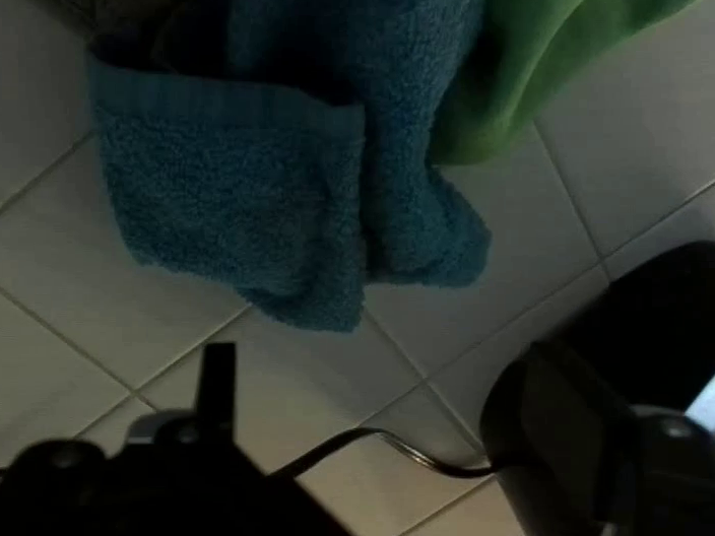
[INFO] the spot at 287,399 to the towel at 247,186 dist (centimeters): 16.8
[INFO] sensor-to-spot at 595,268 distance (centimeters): 41.4
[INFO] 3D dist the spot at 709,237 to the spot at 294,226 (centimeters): 25.7
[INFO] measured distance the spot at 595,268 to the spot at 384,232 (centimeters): 17.6
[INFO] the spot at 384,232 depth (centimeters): 28.0
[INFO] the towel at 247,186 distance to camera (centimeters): 25.7
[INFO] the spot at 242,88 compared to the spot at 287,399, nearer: spot at 242,88
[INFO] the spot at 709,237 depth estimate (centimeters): 42.7
